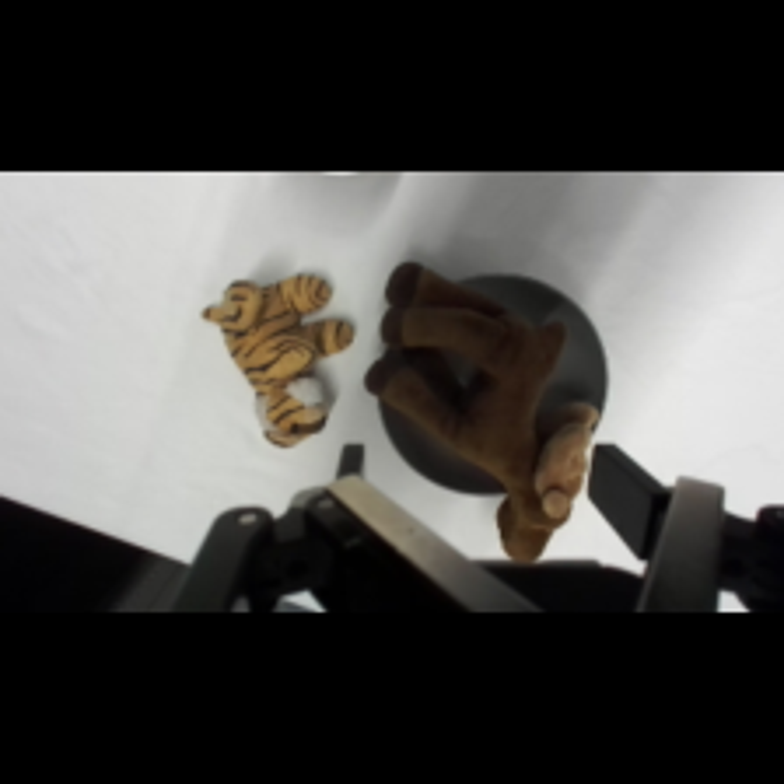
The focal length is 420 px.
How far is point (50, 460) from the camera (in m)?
0.40
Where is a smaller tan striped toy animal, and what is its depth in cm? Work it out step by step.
Location: (264, 334)
Endpoints: (261, 289), (328, 416)
Size in the image = sqrt((328 - 261)^2 + (416 - 289)^2) = 144 px
Real size ≈ 11.3 cm
Depth = focal length * real size / size in the image = 420 * 11.3 / 144 = 33.0 cm
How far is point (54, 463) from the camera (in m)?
0.40
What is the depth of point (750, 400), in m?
0.39
